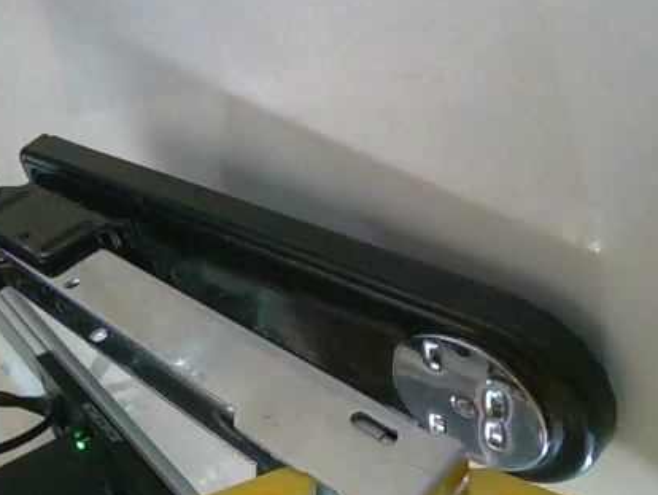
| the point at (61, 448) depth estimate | 36.5 cm. |
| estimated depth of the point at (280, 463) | 9.1 cm. |
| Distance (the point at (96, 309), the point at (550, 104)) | 9.3 cm. |
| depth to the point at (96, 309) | 12.7 cm. |
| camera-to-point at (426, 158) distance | 10.5 cm. |
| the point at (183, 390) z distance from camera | 11.1 cm. |
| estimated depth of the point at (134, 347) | 12.1 cm. |
